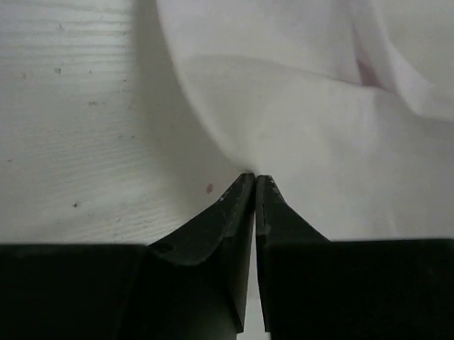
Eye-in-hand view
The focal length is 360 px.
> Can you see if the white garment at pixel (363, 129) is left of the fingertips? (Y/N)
N.
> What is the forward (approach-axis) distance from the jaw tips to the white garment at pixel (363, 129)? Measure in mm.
About 96 mm.
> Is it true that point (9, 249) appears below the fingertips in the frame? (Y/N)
Y.
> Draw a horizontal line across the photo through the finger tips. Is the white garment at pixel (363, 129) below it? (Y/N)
N.
